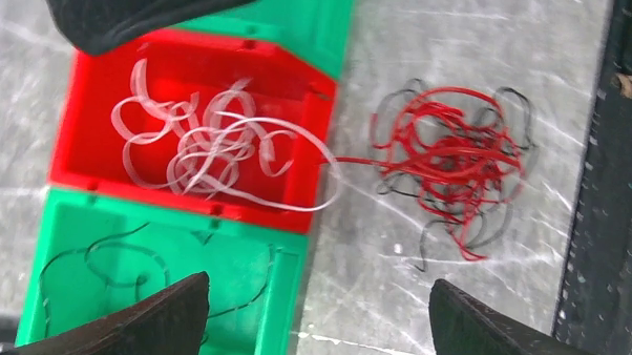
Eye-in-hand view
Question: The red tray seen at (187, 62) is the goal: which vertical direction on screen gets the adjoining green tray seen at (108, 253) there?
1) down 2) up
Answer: 2)

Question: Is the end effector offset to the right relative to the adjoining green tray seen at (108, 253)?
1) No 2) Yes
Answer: 2)

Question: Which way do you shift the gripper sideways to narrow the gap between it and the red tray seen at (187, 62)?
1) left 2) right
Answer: 1)

